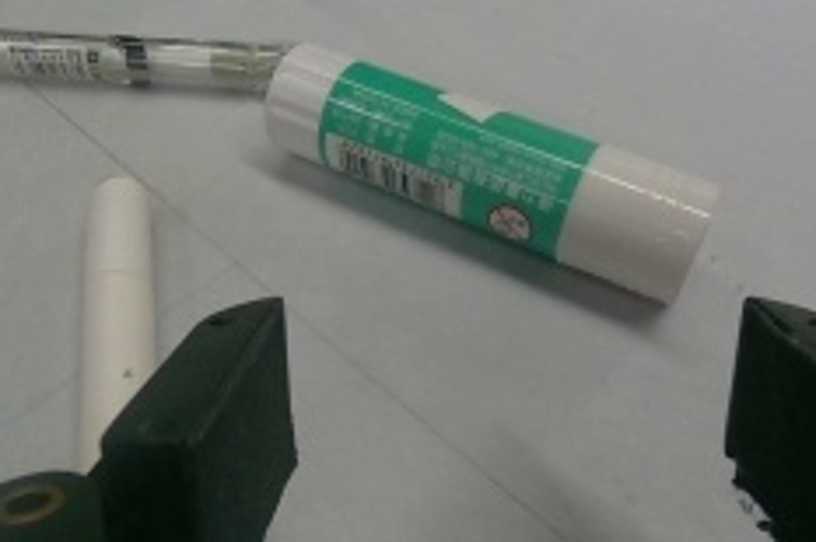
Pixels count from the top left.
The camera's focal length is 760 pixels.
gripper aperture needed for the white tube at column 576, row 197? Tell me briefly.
2.4 cm or so.

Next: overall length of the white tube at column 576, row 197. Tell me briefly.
Estimated 9.6 cm.

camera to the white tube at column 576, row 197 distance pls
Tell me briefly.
Maybe 14.9 cm.

